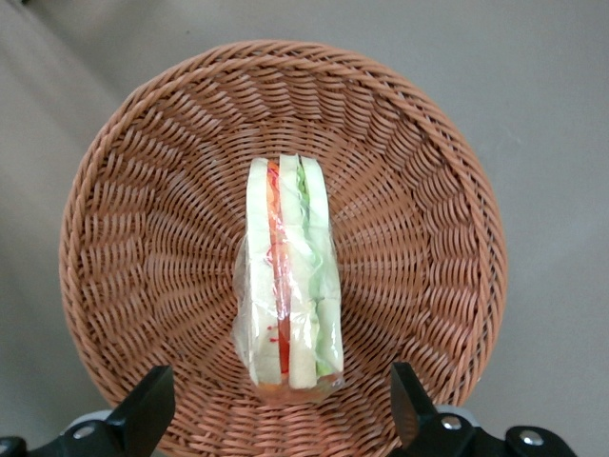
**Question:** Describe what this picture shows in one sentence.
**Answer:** A sandwich in clear plastic wrapping lies in a round reddish-brown wicker basket on a grey surface, with two black gripper fingers at the bottom edge.

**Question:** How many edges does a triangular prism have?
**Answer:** A triangular prism has nine edges.

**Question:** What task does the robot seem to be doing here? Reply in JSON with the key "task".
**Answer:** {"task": "picking up a wrapped sandwich from a basket or placing it there"}

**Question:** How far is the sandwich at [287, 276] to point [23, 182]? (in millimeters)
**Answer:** Roughly 265 mm

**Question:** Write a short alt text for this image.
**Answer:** Wrapped sandwich in a round woven basket, seen from above between gripper fingers.

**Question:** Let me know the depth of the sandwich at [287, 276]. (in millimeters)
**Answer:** Roughly 185 mm

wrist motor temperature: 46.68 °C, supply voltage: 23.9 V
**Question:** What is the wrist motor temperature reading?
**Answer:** 46.68 °C

